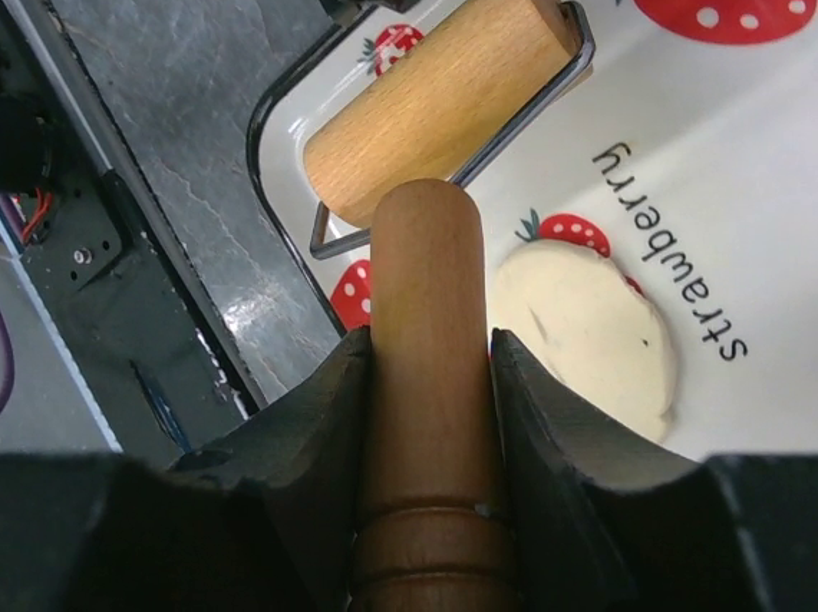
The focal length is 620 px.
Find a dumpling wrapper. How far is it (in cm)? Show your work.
Position in the image: (590, 333)
Edges: (508, 256), (672, 393)
Apparent size = √((672 − 508)² + (393 − 256)²) = 214 px
Actual size ≈ 9.8 cm
Distance from the camera = focal length × actual size ÷ apparent size = 620 × 9.8 ÷ 214 = 28.4 cm
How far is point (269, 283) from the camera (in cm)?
36.4
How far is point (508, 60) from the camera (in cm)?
17.2
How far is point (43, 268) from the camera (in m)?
0.430
